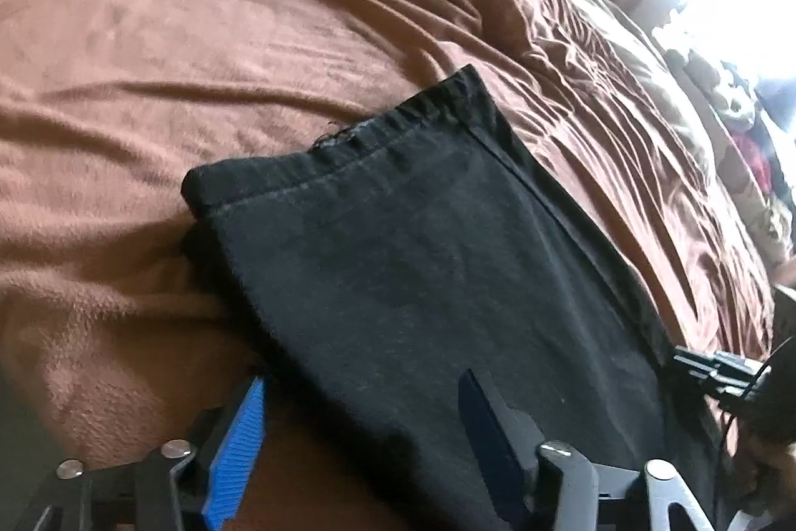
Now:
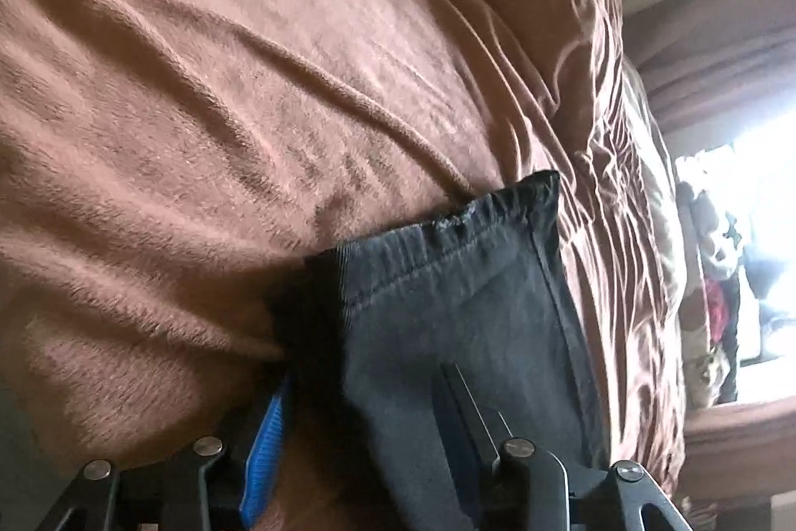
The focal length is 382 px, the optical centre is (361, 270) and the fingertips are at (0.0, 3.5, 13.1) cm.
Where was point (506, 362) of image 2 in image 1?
[464, 249]
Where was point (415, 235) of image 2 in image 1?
[295, 157]
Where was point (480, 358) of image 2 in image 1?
[419, 248]
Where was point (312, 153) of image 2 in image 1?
[204, 142]
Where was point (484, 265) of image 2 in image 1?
[401, 167]
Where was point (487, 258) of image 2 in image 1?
[405, 161]
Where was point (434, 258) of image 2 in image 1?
[327, 172]
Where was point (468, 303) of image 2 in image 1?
[385, 202]
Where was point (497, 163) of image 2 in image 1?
[418, 88]
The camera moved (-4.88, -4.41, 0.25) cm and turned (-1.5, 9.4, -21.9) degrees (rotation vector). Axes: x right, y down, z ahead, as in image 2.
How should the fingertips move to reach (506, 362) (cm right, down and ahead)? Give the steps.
Match in image 1: (464, 249)
Lens distortion: too large to triangulate
Depth by eye: about 16.6 cm
Right of the camera: about 6.7 cm
Down from the camera: about 4.3 cm
From the fingertips = (right, down, depth) - fingertips = (6.7, 4.3, 16.6) - (0.0, 3.5, 13.1) = (6.7, 0.8, 3.5) cm
Between the fingers? no
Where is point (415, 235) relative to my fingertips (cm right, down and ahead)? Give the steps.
Match in image 1: (295, 157)
Lens distortion: small
Without the rotation = (295, 157) rotated by (1.5, -9.4, 21.9) degrees = (281, 113)
Disparity in x = 281 - 415 = -134 px
Pixels from centre = 281 - 361 = -80 px
Depth = (focal length * move right - pixels from centre * move ahead) / disparity = (382 * (-4.88) - (-80) * 0.25) / (-134) = (-1864.16 - (-20)) / (-134) = -1844.16 / (-134) = 13.8 cm
Right of the camera = (x - centre x) * depth / focal length = (415 - 361) * 13.8 / 382 = 2.0 cm
Down from the camera = (y - centre y) * depth / focal length = (235 - 270) * 13.8 / 382 = -1.3 cm
From the fingertips = (right, down, depth) - fingertips = (2.0, -1.3, 13.8) - (0.0, 3.5, 13.1) = (2.0, -4.8, 0.7) cm
Between the fingers? no
